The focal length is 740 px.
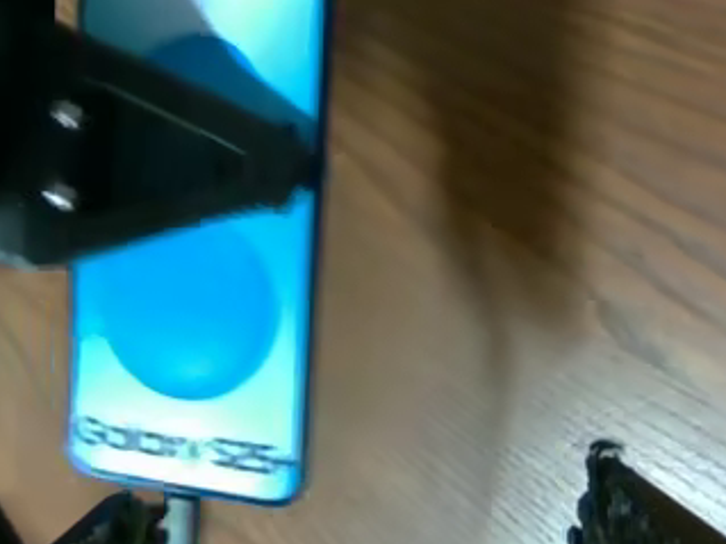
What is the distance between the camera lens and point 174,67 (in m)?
0.198

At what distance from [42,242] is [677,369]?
0.185m

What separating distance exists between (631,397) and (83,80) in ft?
0.607

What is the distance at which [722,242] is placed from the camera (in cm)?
21.5

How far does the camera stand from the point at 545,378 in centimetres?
25.5

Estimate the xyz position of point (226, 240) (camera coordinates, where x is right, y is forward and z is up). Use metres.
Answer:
(-0.036, 0.196, 0.008)

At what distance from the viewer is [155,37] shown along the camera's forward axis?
0.652 feet

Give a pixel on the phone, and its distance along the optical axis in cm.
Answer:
[192,315], 20.4 cm

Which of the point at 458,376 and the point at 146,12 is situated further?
the point at 458,376

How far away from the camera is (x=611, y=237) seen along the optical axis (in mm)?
237

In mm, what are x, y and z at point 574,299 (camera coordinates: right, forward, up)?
(70, 246, -9)

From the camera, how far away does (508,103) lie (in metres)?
0.259

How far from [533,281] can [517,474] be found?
0.069 m

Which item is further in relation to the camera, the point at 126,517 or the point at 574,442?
the point at 574,442

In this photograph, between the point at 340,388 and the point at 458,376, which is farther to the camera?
the point at 340,388

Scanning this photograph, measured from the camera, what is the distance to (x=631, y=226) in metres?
0.232

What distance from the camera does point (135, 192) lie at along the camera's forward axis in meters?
0.190

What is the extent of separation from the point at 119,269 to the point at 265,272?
45mm
